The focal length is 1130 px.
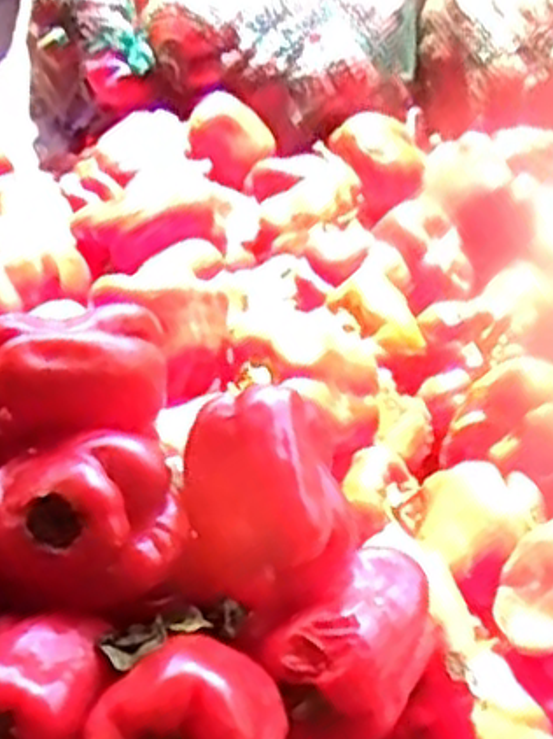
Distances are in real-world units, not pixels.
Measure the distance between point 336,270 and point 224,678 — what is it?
43.4 centimetres

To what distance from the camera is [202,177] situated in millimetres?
1111

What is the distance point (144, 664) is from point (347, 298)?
0.40 metres

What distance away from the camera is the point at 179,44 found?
1116 mm

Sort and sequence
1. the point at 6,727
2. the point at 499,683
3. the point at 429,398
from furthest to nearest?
the point at 429,398 → the point at 499,683 → the point at 6,727

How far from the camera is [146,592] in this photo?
601 millimetres

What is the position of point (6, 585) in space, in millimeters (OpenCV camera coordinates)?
(-144, 115, 593)

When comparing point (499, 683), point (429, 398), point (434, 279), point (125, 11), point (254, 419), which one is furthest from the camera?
point (125, 11)

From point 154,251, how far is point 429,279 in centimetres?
23.7

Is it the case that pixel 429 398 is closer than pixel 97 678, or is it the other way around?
pixel 97 678

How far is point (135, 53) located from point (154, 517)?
0.68 m

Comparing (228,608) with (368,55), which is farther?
(368,55)

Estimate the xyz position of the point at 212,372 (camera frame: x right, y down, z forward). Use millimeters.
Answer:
(-42, 2, 738)

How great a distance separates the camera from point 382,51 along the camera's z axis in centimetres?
126.0

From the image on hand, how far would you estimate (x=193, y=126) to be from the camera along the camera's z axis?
44.02 inches

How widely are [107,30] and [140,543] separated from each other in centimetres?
71.5

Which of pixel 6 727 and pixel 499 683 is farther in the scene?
pixel 499 683

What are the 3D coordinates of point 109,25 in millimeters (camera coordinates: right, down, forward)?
(-166, -339, 1147)

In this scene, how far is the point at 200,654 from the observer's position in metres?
0.55

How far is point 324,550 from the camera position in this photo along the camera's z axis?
598 millimetres

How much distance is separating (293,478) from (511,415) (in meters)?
0.28

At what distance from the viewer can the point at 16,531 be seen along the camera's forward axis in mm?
588

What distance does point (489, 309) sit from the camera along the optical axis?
87.7 cm
